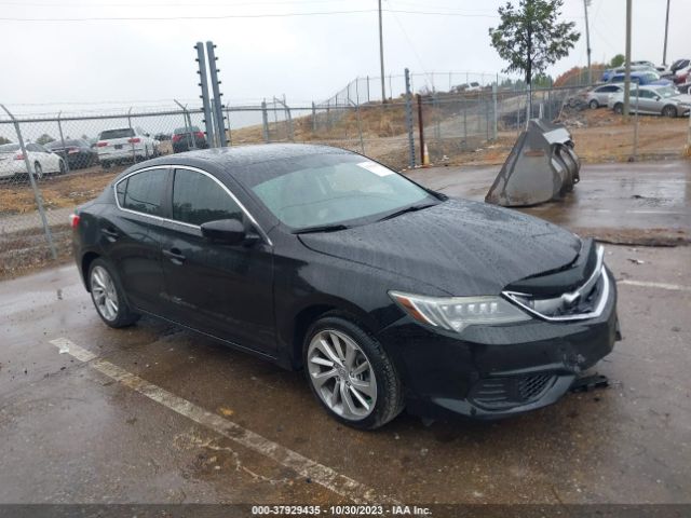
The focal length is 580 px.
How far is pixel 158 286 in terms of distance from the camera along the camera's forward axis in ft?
14.9

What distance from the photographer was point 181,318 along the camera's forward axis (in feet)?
14.4

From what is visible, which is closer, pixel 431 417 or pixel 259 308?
pixel 431 417

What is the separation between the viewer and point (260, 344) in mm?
3770

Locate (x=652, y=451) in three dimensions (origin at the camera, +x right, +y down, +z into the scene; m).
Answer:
(1.55, 0.97, 2.92)

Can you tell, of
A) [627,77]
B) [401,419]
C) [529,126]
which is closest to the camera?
[401,419]

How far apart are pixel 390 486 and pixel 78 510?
1.56 metres

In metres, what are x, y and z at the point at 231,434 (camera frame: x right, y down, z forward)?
(-0.68, 1.05, 3.48)

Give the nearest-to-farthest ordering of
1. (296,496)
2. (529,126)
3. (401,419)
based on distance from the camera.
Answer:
(296,496) → (401,419) → (529,126)

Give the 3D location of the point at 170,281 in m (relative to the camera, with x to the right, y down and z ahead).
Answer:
(-1.32, 0.17, 4.37)

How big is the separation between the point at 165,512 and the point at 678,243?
6.08 meters

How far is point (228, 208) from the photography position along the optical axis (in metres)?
3.91

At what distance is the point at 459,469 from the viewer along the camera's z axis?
2.94 m

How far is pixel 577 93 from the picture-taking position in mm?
38031

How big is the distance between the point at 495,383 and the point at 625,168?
11436 mm

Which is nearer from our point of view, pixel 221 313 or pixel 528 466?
pixel 528 466

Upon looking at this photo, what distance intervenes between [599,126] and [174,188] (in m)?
27.2

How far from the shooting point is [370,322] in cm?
307

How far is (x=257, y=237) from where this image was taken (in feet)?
12.0

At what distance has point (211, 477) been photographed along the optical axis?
3.08 metres

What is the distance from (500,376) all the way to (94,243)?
3.88 meters

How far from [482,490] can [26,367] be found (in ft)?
12.6
